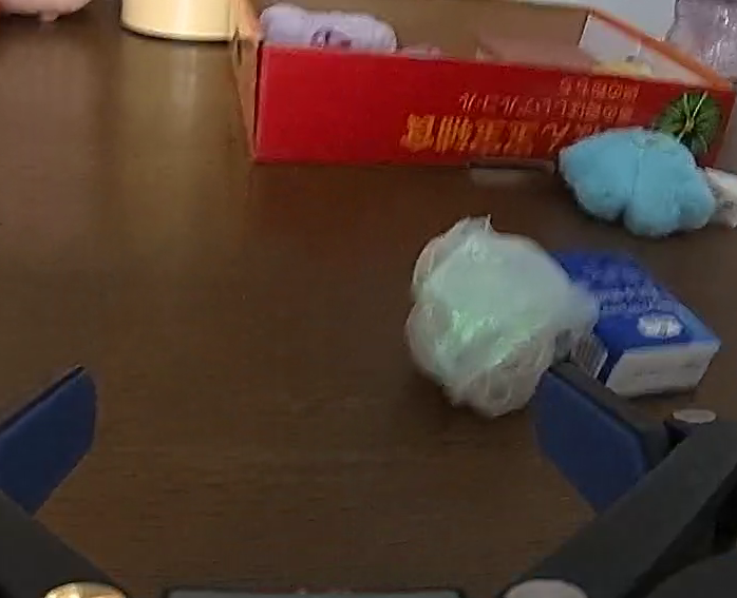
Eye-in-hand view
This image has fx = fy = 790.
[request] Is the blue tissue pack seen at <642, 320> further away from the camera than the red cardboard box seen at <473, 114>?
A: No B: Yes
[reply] A
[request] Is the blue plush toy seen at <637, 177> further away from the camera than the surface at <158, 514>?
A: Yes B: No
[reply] A
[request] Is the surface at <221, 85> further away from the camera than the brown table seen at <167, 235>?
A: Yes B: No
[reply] A
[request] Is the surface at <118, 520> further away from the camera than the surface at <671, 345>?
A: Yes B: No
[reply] B
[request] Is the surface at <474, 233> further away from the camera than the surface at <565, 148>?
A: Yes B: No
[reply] B
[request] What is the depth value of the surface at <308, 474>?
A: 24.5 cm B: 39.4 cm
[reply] A
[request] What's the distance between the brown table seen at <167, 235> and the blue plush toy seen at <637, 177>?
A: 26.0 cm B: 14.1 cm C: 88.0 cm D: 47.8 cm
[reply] A
